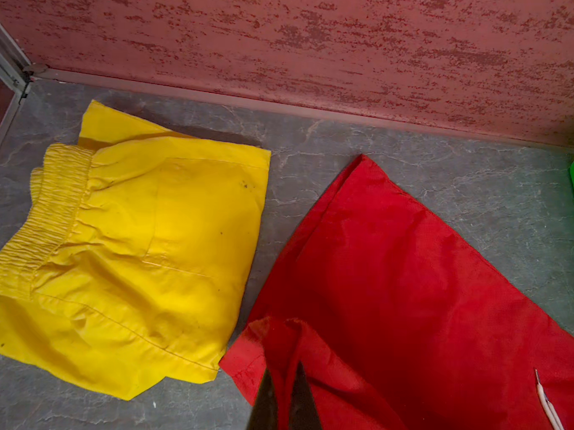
How far from the camera would you say pixel x=55, y=64 is? Measure in cm. -> Roughly 44.9 cm.
Where along the depth axis is pixel x=173, y=383, counting from the camera? Measure in cm. -> 31.6 cm, roughly.
Give me the depth of pixel x=438, y=352. Measure in cm. -> It's roughly 36.6 cm from the lens.
Find the distance between pixel x=194, y=115 and the camera. Measure in cm. -> Maybe 43.9 cm.
Depth to pixel x=560, y=59, please. Measure in cm. -> That's 38.8 cm.
Tell me how far into the scene pixel x=260, y=189 sits, measured from the camera. Measure in cm. -> Estimated at 37.8 cm.
distance from camera to pixel x=532, y=78? Measure in cm. -> Somewhere near 41.8 cm.
